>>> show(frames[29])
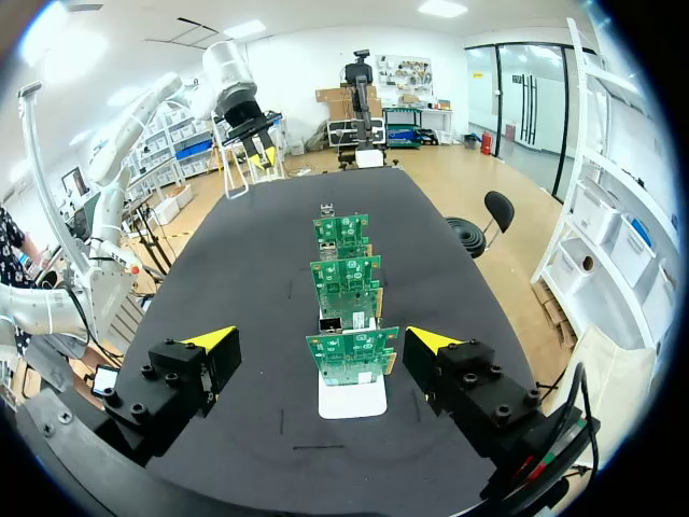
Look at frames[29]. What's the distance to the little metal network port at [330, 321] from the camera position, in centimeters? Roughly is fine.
15 centimetres

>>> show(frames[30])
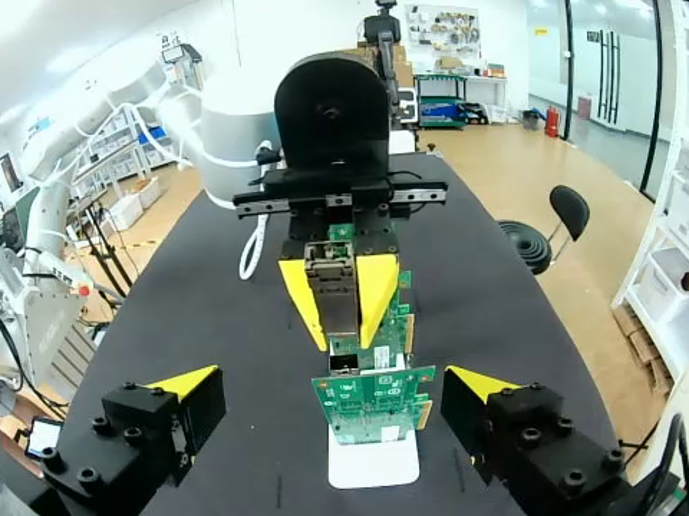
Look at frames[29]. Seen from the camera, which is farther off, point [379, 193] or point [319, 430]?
Point [379, 193]

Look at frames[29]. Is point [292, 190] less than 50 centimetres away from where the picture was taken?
No

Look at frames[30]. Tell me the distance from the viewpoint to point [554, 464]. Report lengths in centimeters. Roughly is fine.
4 centimetres

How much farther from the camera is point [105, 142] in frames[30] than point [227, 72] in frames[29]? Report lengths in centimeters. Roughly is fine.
342 centimetres

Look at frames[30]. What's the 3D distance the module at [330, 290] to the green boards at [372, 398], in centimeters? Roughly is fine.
7 centimetres

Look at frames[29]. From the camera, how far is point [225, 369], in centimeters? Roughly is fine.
8 centimetres

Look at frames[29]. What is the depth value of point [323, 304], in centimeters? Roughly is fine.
25 centimetres

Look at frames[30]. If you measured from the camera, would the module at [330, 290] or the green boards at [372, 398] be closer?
The module

